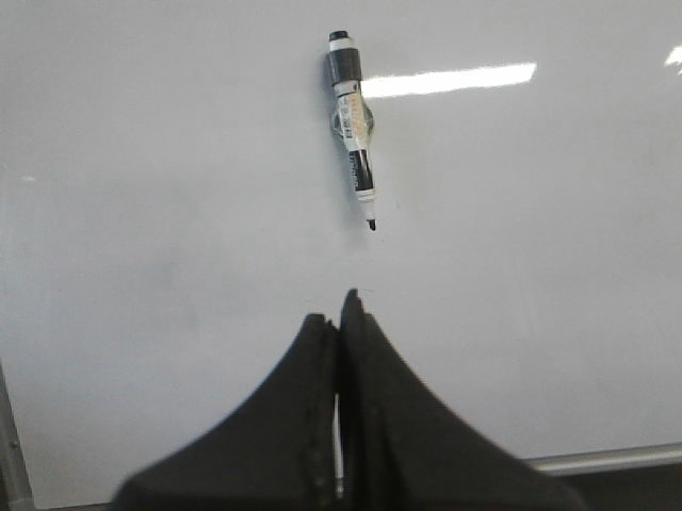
Depth reading at the spot at (183,267) (centimetres)?
40.0 centimetres
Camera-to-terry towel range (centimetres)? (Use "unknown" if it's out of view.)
unknown
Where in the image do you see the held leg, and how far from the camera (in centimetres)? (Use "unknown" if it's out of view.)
unknown
At what distance from the camera does the uncapped black marker appear (centimetres)? (Use "unknown" if it's out of view.)
35.9 centimetres
